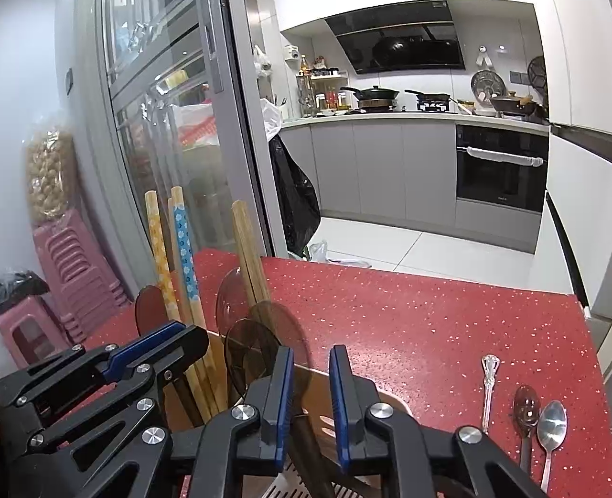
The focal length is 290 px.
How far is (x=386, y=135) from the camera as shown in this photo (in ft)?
5.767

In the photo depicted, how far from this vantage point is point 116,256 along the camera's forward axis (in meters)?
1.238

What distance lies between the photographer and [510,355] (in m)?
0.265

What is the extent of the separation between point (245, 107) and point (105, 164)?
77.0 cm

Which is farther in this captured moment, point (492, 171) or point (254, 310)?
point (492, 171)

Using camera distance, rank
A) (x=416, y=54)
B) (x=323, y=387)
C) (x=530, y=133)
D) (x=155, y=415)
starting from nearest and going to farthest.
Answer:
(x=155, y=415)
(x=323, y=387)
(x=530, y=133)
(x=416, y=54)

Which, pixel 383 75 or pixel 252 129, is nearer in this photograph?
pixel 252 129

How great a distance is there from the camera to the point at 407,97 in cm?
180.0

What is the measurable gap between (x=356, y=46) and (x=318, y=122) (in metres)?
0.786

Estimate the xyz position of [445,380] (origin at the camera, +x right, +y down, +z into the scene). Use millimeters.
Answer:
(146, 133, 261)

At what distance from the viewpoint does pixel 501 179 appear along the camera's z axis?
4.596 ft

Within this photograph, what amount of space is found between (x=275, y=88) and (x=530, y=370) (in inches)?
98.61

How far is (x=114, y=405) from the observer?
85 mm

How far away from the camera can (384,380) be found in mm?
278

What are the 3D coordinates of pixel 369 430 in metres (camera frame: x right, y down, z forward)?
(0.018, 0.050, 0.070)

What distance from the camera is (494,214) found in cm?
151.9

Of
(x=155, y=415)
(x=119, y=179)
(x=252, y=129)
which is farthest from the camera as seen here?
(x=119, y=179)

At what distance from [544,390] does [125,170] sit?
1.240 metres

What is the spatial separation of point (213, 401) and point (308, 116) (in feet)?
7.807

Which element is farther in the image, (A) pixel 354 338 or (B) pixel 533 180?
(B) pixel 533 180

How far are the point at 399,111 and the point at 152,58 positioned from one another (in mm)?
1678

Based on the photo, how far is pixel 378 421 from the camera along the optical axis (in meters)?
0.069

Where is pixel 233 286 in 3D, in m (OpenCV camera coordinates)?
(-0.046, 0.023, 0.181)
